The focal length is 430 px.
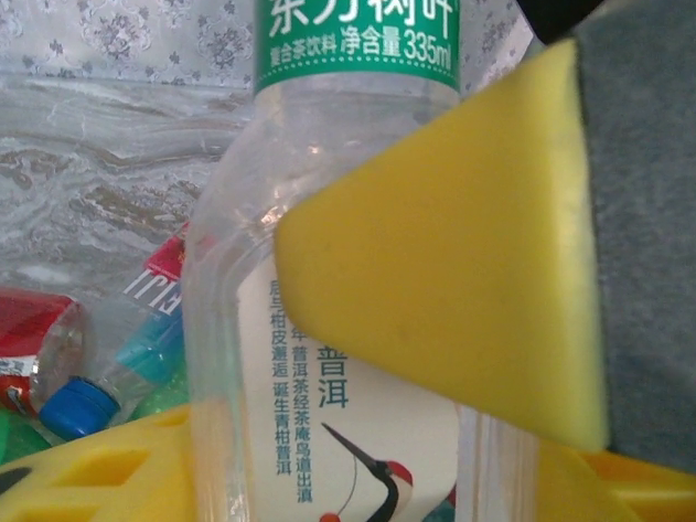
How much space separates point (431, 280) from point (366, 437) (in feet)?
0.10

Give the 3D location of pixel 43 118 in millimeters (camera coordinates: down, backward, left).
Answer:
(-131, -399, 280)

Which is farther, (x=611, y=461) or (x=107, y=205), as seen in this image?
(x=107, y=205)

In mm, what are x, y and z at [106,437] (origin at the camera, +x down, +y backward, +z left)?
(30, -74, 41)

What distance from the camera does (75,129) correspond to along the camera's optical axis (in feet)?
1.32

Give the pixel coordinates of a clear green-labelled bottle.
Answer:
(328, 162)

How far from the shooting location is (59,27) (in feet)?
1.44

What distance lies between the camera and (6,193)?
33.4 cm

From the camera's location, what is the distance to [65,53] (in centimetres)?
45.8

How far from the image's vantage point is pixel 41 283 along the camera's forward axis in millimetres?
295

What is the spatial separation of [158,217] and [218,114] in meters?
0.18

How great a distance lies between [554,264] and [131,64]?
0.57 meters

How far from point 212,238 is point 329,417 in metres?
0.03

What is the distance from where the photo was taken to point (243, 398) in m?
0.06

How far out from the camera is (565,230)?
0.115ft

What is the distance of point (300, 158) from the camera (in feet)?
0.22

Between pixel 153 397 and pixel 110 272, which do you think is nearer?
pixel 153 397
